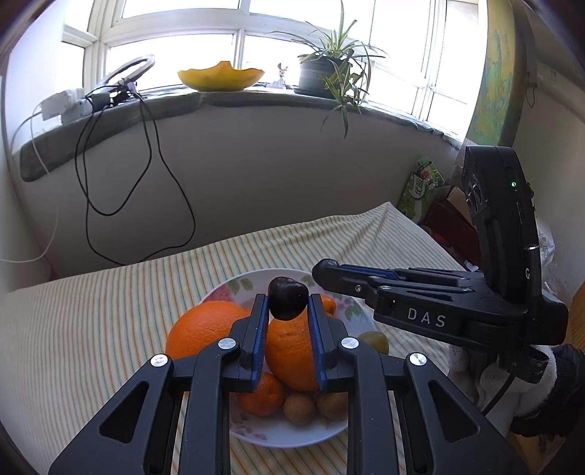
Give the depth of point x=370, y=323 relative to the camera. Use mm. about 201 mm
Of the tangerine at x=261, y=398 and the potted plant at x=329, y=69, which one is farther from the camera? the potted plant
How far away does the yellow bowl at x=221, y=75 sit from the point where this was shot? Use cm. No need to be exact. about 31 cm
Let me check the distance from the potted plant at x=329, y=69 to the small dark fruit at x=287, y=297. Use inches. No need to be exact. about 19 in
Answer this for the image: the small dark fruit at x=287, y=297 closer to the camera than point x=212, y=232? yes
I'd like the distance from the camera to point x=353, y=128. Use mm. about 513 mm
